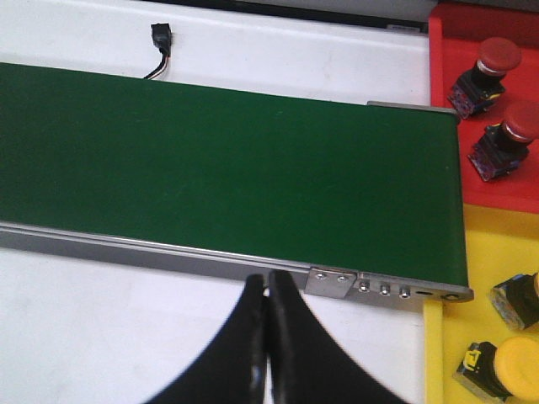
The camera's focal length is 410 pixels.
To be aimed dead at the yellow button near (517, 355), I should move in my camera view down.
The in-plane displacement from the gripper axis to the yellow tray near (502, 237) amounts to 20.5 cm right and 9.8 cm down.
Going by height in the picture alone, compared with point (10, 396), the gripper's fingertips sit higher.
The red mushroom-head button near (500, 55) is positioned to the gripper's right.
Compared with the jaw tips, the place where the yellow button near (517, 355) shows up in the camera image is lower.
